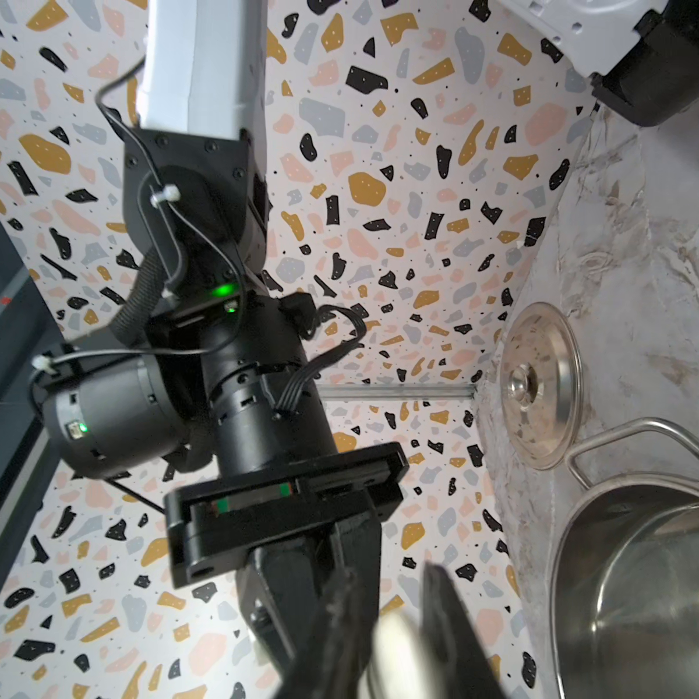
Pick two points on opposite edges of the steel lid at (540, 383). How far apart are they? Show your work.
Actual size ~ 24.8 cm
Edge pixels: (533, 304), (549, 467)
Size in pixels = sqrt((549 - 533)**2 + (467 - 304)**2) = 164 px
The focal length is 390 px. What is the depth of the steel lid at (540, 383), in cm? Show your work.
Distance = focal length * actual size / size in pixels = 390 * 24.8 / 164 = 59.0 cm
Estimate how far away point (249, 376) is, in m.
0.180
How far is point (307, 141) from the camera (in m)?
0.595
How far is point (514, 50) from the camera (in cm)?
53.1
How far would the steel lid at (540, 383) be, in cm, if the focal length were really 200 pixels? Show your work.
Distance = focal length * actual size / size in pixels = 200 * 24.8 / 164 = 30.2 cm
